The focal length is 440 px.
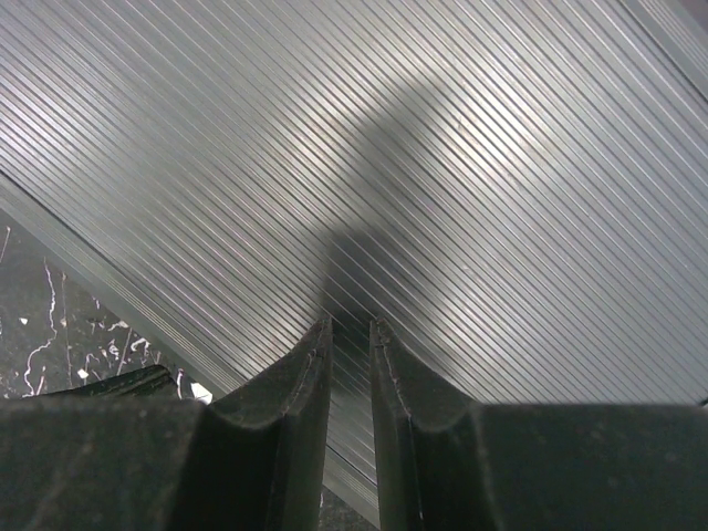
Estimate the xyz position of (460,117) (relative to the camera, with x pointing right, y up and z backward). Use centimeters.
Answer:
(3.2, 4.5, -12.9)

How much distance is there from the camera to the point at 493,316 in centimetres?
14.6

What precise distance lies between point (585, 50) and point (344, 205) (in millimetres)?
83

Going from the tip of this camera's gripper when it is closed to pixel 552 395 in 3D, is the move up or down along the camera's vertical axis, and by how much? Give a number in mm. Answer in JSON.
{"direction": "down", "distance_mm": 25}

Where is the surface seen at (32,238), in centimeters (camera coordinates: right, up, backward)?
(-11.5, 1.1, -15.3)

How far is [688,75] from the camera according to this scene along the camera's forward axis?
0.122 meters

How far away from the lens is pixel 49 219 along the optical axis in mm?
147

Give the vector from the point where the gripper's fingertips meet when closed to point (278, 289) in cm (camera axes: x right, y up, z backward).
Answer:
(-2.5, 1.3, 0.0)

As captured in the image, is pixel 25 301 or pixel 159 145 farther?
pixel 25 301

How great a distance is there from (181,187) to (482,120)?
97 millimetres

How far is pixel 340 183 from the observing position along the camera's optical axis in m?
0.138

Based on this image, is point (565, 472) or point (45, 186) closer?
point (565, 472)

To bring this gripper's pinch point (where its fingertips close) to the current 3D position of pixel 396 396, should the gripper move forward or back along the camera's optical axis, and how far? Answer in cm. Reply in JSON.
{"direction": "back", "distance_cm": 6.8}

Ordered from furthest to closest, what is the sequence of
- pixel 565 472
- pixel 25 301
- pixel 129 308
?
pixel 25 301
pixel 129 308
pixel 565 472

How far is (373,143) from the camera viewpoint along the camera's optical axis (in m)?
0.133

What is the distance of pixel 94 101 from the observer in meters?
0.136

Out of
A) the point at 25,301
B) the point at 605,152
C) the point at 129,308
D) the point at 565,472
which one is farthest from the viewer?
the point at 25,301

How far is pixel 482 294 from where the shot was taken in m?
0.144

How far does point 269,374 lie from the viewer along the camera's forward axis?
0.094 m

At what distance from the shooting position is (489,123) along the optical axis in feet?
0.424

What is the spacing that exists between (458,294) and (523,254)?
24mm

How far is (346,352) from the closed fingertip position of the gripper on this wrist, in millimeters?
10

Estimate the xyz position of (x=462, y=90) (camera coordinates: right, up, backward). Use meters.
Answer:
(0.032, 0.053, -0.128)

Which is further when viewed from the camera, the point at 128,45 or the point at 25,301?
the point at 25,301

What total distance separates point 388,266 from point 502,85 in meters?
0.064

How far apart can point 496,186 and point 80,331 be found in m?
0.265

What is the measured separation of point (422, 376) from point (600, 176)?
0.290ft
